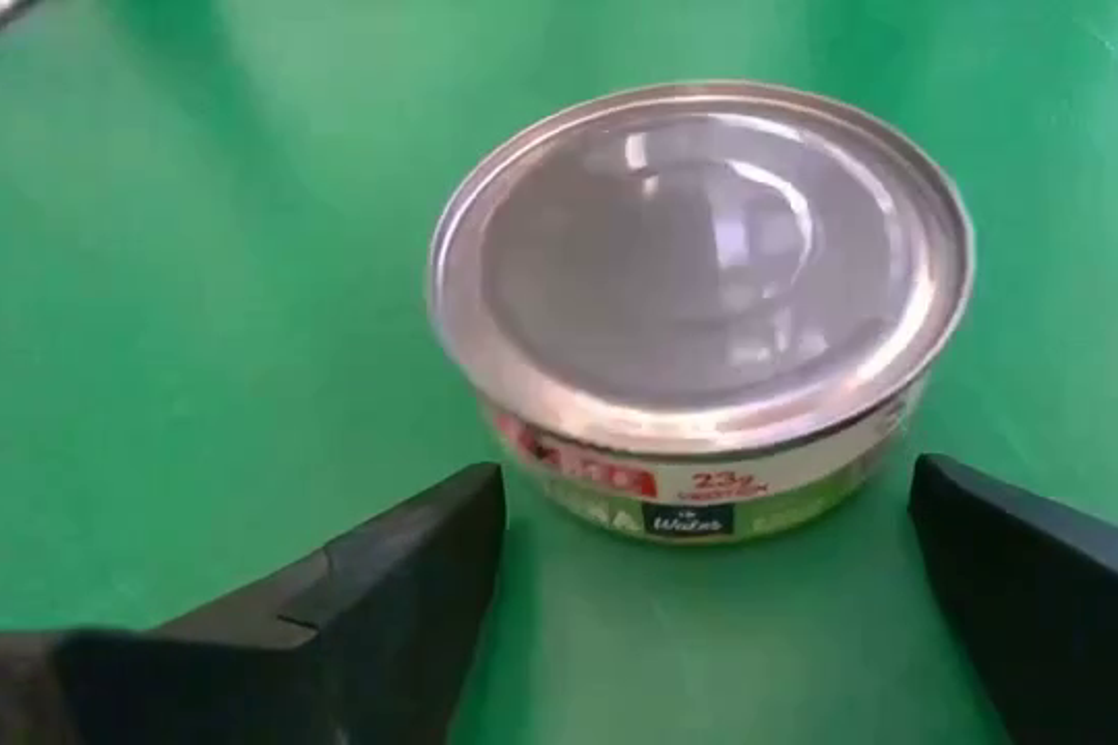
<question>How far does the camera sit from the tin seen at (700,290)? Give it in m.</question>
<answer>Approx. 0.100 meters.</answer>
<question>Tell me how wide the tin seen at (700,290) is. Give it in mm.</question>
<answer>Approx. 80 millimeters.</answer>
